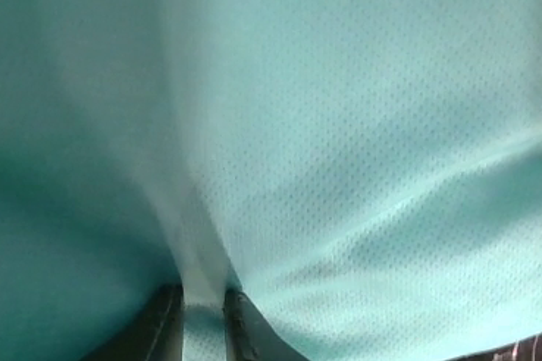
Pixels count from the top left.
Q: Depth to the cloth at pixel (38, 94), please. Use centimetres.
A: In camera coordinates, the cloth has a depth of 10.7 centimeters.
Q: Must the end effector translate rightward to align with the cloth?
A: No
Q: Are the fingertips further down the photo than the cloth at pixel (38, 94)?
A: Yes.
